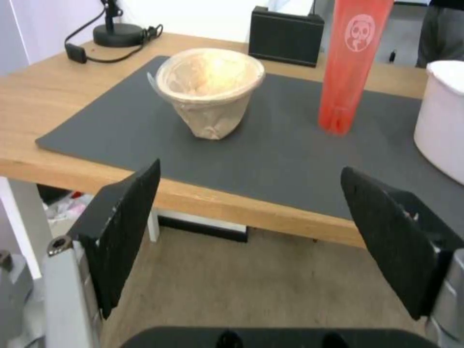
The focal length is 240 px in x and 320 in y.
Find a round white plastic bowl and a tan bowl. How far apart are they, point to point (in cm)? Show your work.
Round white plastic bowl: pixel (439, 134), depth ≈ 33.1 cm
Tan bowl: pixel (208, 83), depth ≈ 41.3 cm
Difference across the image ≈ 34.3 cm
Depth difference = 41.3 - 33.1 = 8.2 cm
Distance = sqrt(difference across the image^2 + depth difference^2) = sqrt(34.3^2 + 8.2^2) = 35.3 cm
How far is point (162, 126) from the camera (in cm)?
37.5
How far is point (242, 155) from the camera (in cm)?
33.5
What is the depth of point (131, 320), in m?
0.97
